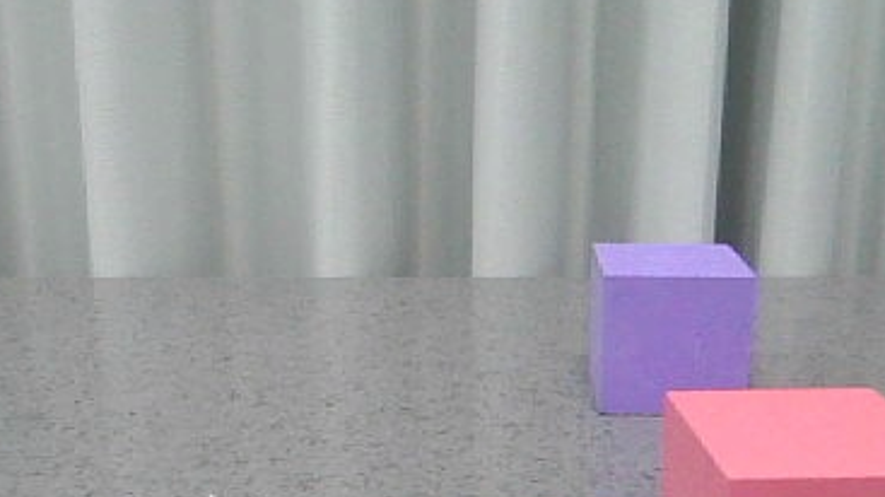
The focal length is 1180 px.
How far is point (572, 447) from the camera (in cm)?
45.8
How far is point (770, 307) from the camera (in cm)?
64.9
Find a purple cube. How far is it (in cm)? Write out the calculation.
Position in the image: (673, 307)
Edge pixels: (592, 329), (753, 329)
Apparent size = 753 - 592 = 161 px
Physical size ≈ 6.5 cm
Depth = focal length × physical size / apparent size = 1180 × 6.5 / 161 = 47.6 cm
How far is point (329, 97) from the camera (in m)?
0.70
